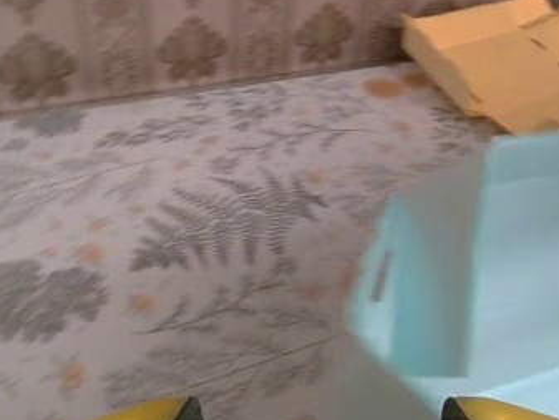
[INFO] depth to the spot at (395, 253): 15.4 cm
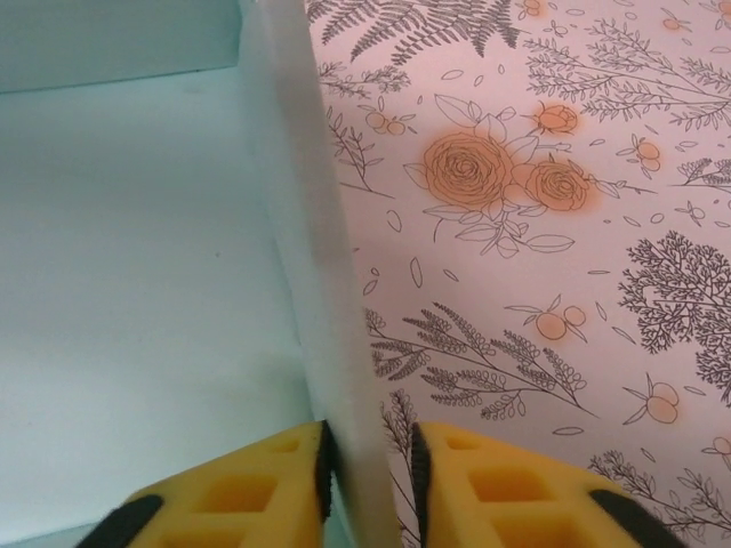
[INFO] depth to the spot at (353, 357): 7.5 cm
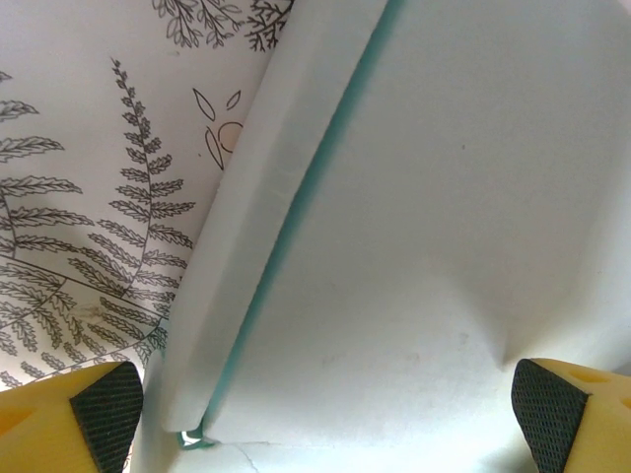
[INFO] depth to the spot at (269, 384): 9.7 cm
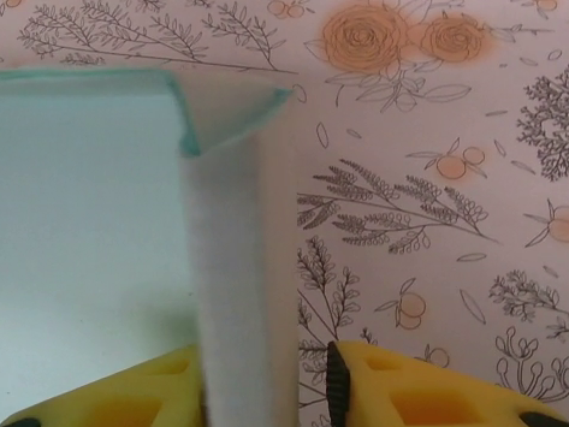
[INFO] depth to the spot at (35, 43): 24.2 cm
